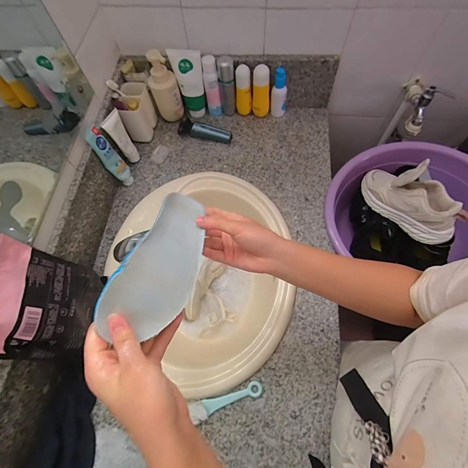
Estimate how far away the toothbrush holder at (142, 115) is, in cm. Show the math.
Endpoints: (126, 82), (148, 142)
True span ≈ 18.2 cm
Apparent span = √((148 − 126)² + (142 − 82)²) = 64 px
Focal length ≈ 280 px
Distance = focal length × true span / apparent span = 280 × 18.2 / 64 = 79.6 cm
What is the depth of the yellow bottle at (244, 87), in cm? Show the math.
Endpoints: (242, 63), (244, 116)
True span ≈ 15.0 cm
Apparent span = √((244 − 242)² + (116 − 63)²) = 53 px
Distance = focal length × true span / apparent span = 280 × 15.0 / 53 = 79.2 cm
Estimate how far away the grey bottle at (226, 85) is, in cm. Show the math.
Endpoints: (224, 55), (230, 116)
True span ≈ 17.6 cm
Apparent span = √((230 − 224)² + (116 − 55)²) = 61 px
Distance = focal length × true span / apparent span = 280 × 17.6 / 61 = 80.8 cm
